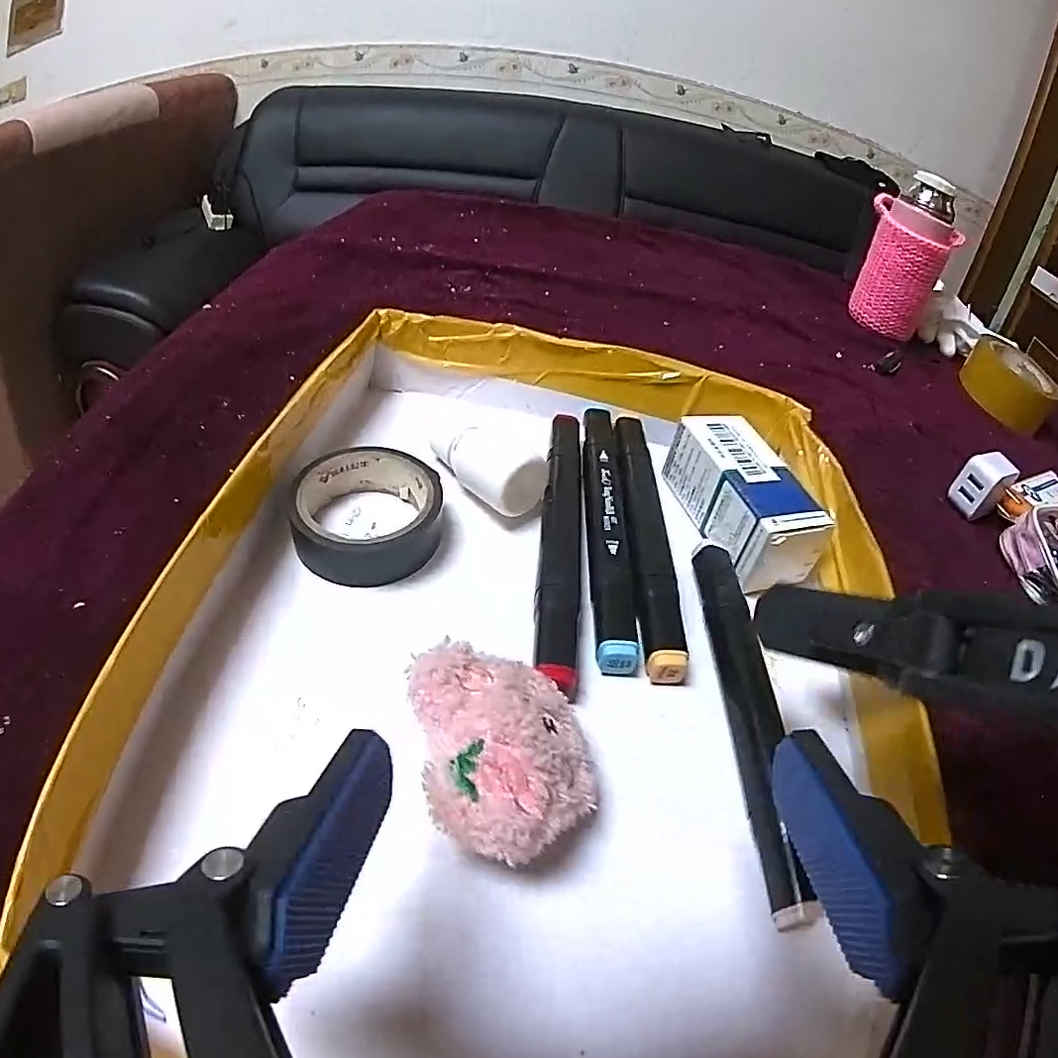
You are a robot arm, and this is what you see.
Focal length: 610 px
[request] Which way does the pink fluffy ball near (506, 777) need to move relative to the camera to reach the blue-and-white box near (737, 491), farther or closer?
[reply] Farther.
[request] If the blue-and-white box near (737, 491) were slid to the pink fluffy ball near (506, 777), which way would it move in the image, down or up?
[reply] Down.
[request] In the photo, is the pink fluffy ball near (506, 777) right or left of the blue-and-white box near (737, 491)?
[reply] Left.
